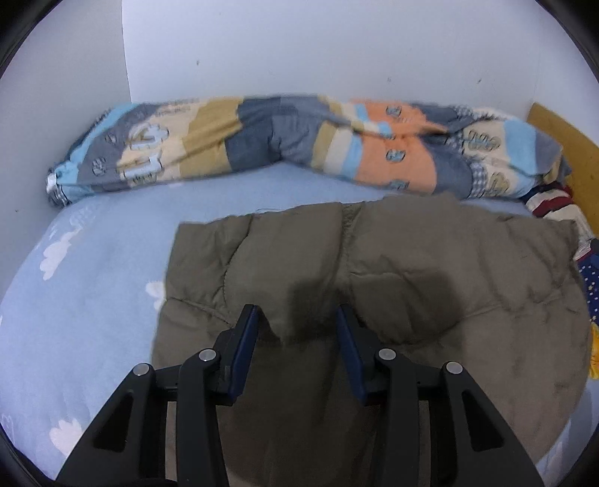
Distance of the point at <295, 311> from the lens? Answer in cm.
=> 12.4 centimetres
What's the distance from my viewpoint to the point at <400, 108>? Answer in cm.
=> 49.1 centimetres
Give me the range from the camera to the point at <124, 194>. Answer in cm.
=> 42.9 centimetres
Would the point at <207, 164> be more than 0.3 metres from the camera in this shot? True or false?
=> true
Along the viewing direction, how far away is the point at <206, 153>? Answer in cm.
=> 41.4 centimetres
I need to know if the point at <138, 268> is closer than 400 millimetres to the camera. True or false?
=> true
